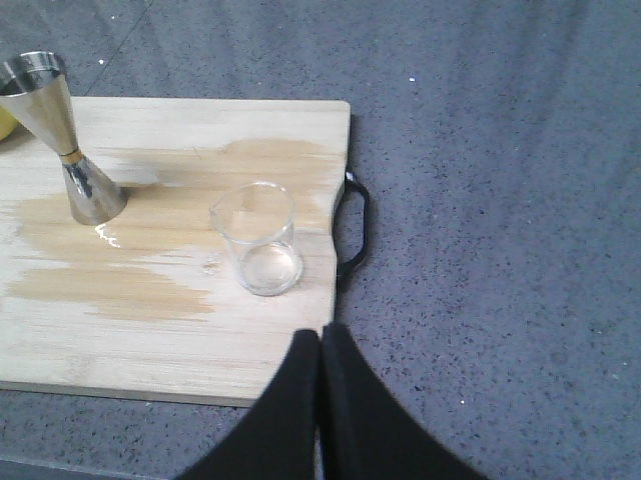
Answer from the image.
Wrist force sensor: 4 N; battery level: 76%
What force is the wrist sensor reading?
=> 4 N
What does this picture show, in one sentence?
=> A metal jigger and a small clear glass stand on a light wooden board on a dark speckled surface, with a robot's gripper in front.
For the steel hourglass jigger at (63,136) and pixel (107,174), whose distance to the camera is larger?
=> Pixel (107,174) is the farther one.
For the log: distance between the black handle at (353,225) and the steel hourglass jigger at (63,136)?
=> Straight line: 0.203 m.
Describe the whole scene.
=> A pale wooden board with a black handle sits on a dark speckled surface. A shiny metal jigger and a small clear glass stand on the board, and part of something yellow shows at the left edge. Dark gripper parts reach in from the bottom.
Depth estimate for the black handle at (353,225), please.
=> I'd say 0.370 m.
